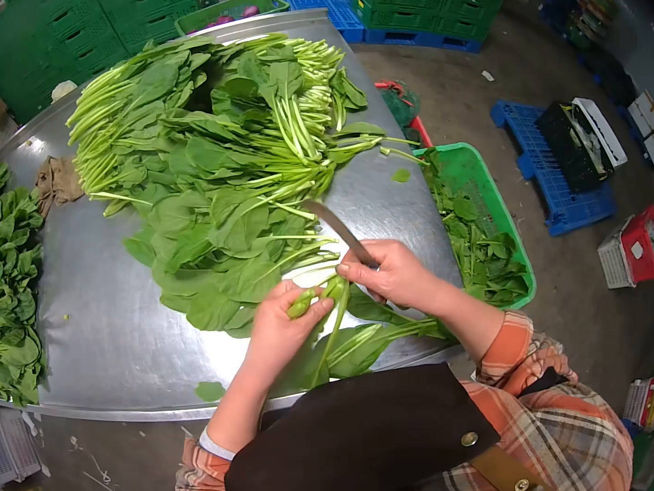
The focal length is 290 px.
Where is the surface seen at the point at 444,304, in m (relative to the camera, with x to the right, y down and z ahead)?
(0.133, 0.064, 0.299)

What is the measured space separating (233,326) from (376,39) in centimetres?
232.8

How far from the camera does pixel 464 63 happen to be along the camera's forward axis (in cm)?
186.3

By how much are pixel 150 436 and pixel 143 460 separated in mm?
287

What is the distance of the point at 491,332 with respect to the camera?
299mm

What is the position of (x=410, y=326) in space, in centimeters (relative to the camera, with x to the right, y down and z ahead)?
(15.3, 14.4, 49.0)

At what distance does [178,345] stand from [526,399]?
21.84 inches

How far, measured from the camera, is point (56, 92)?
1061 mm

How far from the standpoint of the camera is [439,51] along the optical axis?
184.2 cm

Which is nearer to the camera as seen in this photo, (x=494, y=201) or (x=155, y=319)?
(x=155, y=319)

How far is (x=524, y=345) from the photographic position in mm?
272

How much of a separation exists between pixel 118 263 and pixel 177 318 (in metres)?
0.203

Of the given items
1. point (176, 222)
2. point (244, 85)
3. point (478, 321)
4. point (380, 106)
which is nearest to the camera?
point (478, 321)

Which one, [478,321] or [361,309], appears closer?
[478,321]

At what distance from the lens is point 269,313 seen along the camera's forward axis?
0.298 meters

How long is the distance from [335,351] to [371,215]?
0.877 ft

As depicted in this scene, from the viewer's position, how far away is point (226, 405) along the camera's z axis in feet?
0.874

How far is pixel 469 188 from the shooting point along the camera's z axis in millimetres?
1026

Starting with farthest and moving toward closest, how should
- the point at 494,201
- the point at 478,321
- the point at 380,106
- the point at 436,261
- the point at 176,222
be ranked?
the point at 494,201 → the point at 380,106 → the point at 436,261 → the point at 176,222 → the point at 478,321

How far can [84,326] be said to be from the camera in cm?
46.1

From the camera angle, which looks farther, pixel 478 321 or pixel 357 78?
pixel 357 78

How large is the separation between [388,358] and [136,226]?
59.8 centimetres

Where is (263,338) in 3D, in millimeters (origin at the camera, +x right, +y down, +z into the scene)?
(-66, 98, 286)
